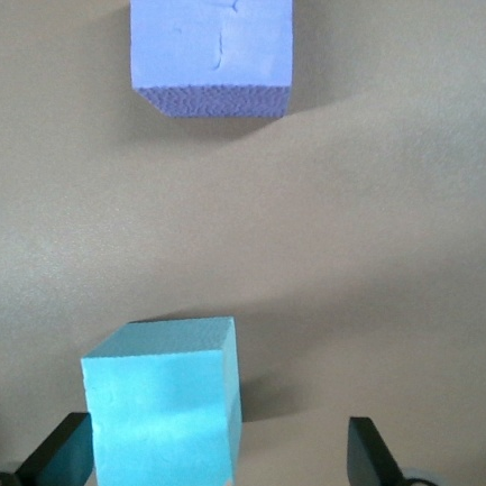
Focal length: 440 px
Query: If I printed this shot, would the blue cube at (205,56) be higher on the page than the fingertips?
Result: Yes.
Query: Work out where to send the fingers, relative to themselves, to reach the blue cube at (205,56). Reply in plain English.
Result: To get to the blue cube at (205,56): 0.5 centimeters to the left, 14.0 centimeters up and 0.3 centimeters forward.
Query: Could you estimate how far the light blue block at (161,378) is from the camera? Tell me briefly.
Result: Roughly 17.5 centimeters from the viewpoint.
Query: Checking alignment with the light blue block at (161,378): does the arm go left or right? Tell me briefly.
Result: The light blue block at (161,378)? left.
